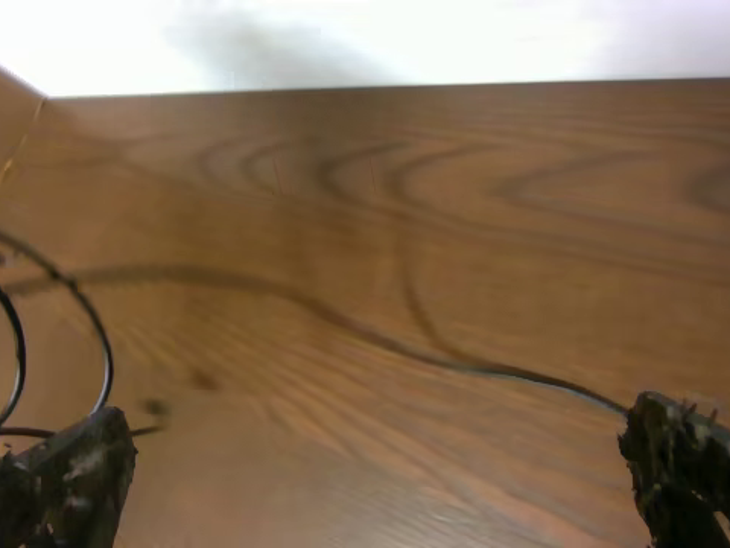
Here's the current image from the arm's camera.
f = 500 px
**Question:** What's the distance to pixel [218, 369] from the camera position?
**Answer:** 19.5 in

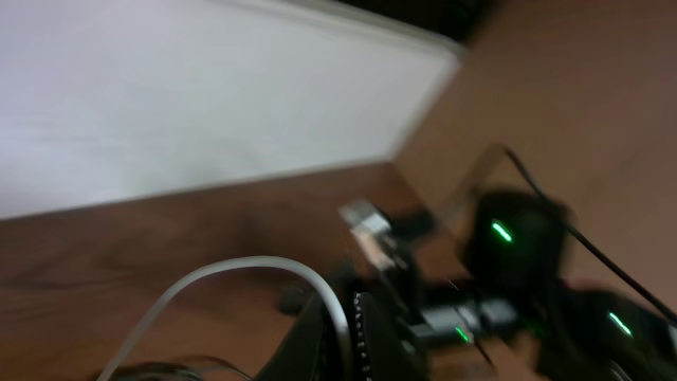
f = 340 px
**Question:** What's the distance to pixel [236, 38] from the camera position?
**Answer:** 18.6 in

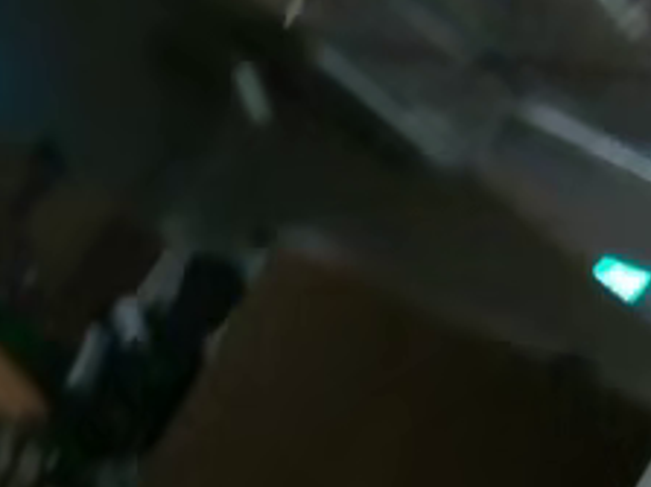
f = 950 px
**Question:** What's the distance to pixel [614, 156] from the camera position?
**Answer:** 79.1 in

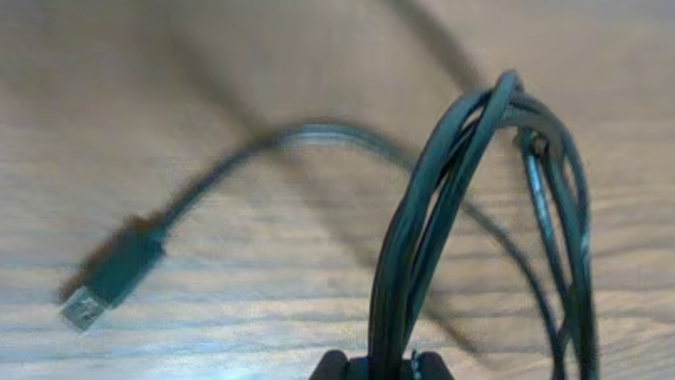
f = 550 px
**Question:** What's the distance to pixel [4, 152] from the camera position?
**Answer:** 7.9 in

